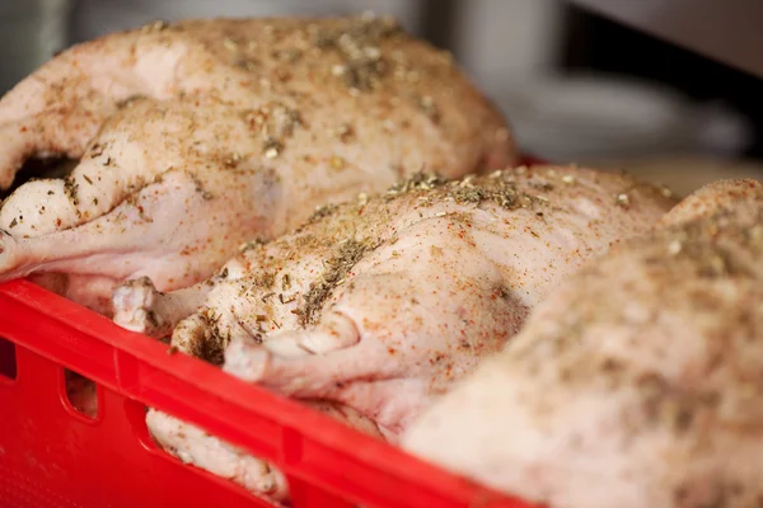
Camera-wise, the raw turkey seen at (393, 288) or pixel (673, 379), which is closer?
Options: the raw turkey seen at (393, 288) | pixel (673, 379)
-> pixel (673, 379)
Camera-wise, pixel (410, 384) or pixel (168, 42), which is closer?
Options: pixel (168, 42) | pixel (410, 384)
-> pixel (410, 384)
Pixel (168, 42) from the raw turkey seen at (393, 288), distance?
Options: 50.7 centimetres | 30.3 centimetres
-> 30.3 centimetres
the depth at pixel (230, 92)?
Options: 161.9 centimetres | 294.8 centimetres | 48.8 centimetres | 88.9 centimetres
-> 88.9 centimetres
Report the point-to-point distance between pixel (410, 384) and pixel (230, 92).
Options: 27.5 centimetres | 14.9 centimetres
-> 27.5 centimetres
